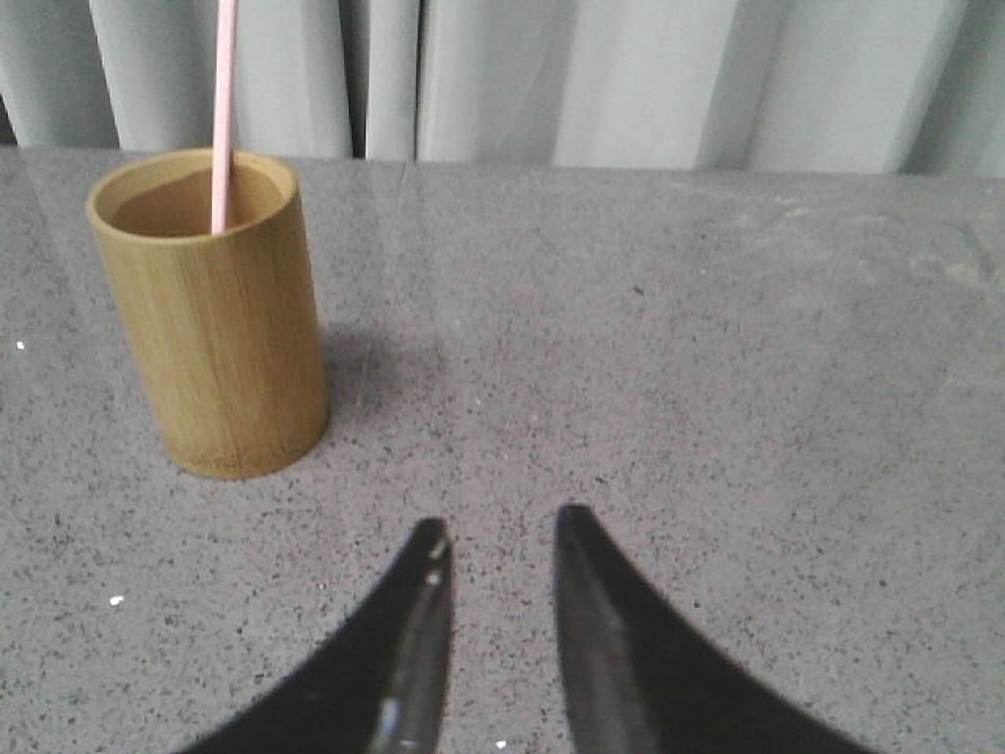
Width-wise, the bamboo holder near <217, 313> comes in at 3.0 inches.
